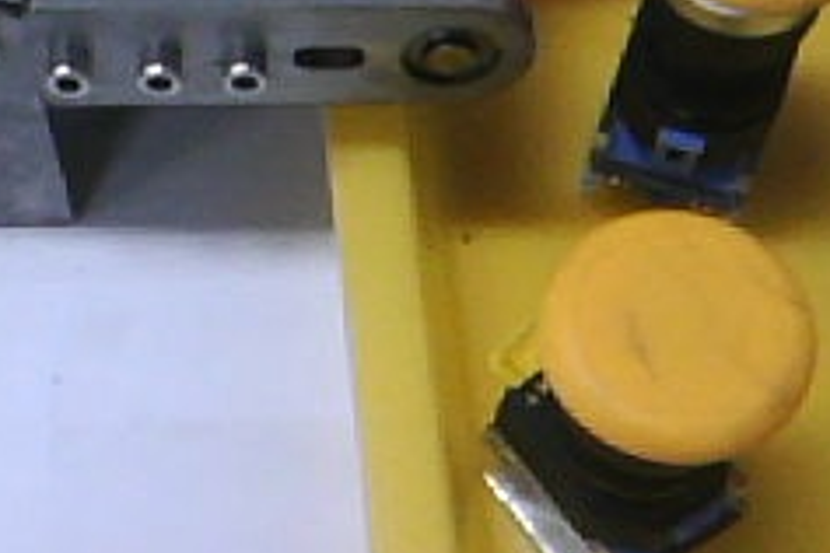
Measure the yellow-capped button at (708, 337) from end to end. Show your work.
Physical size ≈ 3.7 cm
Edge pixels: (541, 337), (814, 337)
Apparent size = 814 - 541 = 273 px
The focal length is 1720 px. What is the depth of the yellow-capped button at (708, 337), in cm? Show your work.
Depth = focal length · physical size / apparent size = 1720 · 3.7 / 273 = 23.3 cm
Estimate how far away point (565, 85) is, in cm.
34.4
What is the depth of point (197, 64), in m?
0.28
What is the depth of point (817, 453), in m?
0.31
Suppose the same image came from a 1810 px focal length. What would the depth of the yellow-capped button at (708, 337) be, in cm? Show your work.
Depth = focal length · physical size / apparent size = 1810 · 3.7 / 273 = 24.5 cm
